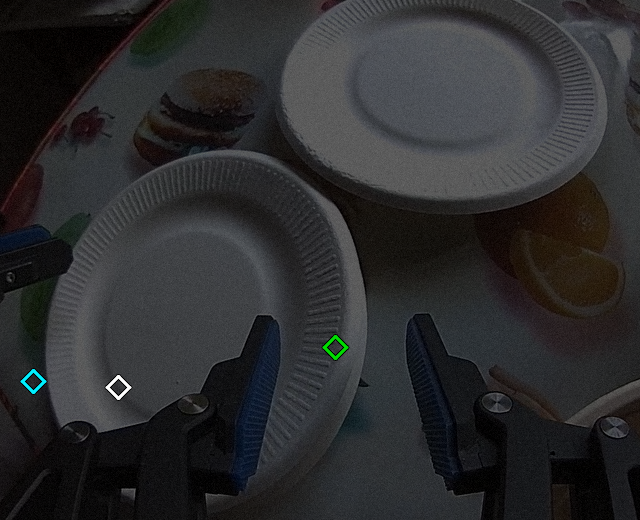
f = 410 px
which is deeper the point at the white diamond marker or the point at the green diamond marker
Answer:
The point at the white diamond marker.
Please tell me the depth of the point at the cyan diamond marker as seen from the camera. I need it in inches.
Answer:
About 7.9 inches.
